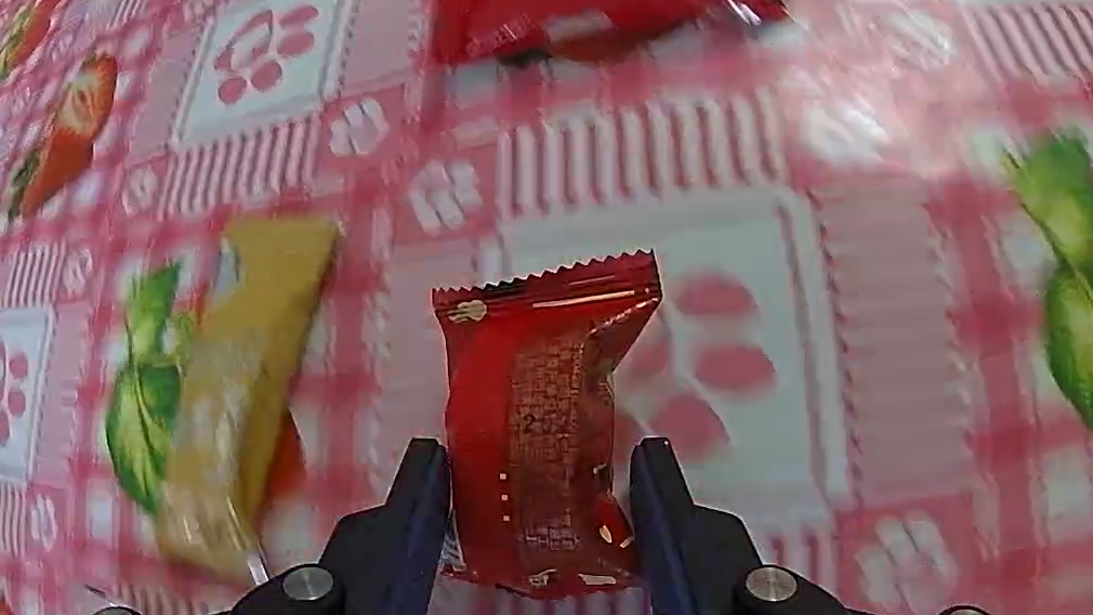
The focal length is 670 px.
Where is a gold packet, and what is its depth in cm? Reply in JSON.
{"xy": [255, 329], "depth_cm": 15.4}
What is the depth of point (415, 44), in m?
0.187
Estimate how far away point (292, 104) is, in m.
0.195
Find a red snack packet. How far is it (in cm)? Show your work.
Location: (531, 349)
Edge pixels: (545, 273), (563, 596)
Size in the image = sqrt((563 - 545)**2 + (596 - 273)**2) = 324 px
Real size ~ 5.7 cm
Distance from the camera = focal length * real size / size in the image = 670 * 5.7 / 324 = 11.8 cm
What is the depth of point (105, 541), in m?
0.162
